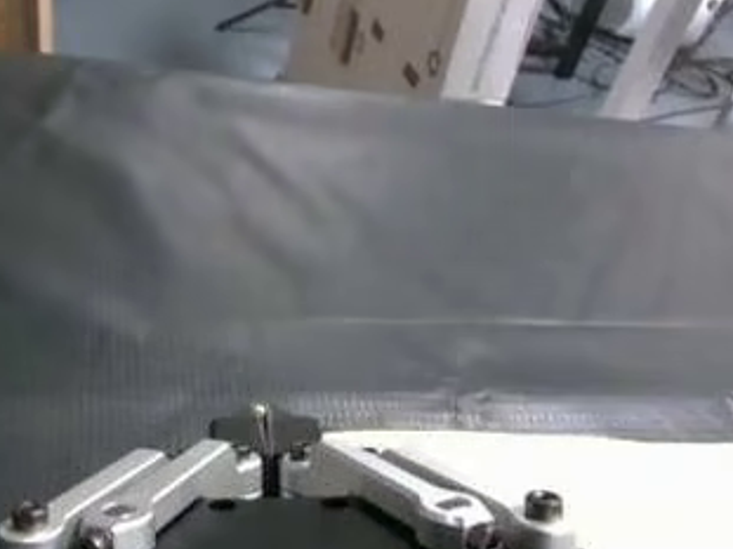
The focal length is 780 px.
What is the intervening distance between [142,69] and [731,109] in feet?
6.883

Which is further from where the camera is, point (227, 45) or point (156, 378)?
point (227, 45)

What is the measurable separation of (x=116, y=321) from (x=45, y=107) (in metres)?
0.129

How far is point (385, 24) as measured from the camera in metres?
1.286

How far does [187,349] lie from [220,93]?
159mm

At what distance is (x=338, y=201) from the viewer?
1.050 ft

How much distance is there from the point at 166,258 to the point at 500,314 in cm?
12.3

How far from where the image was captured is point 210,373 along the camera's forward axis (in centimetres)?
23.7

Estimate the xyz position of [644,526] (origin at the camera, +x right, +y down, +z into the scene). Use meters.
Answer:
(0.078, 0.072, 0.241)

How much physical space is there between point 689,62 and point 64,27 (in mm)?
2054

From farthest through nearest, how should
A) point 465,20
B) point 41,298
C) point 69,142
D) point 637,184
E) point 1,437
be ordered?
1. point 465,20
2. point 637,184
3. point 69,142
4. point 41,298
5. point 1,437

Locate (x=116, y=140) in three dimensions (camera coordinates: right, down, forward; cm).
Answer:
(-10.5, -5.6, 31.1)

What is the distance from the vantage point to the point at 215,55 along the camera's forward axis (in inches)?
82.85

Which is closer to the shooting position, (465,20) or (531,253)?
(531,253)

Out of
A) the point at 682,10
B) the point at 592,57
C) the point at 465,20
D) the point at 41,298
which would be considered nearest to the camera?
the point at 41,298

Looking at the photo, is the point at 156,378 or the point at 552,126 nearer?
the point at 156,378

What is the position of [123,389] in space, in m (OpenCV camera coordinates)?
(-0.072, 0.034, 0.224)

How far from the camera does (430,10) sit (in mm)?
1136

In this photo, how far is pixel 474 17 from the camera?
3.473ft

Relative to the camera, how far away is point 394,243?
309 millimetres

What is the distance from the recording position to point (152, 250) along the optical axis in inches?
10.63

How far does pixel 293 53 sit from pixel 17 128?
1.507 metres

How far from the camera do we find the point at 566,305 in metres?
0.309
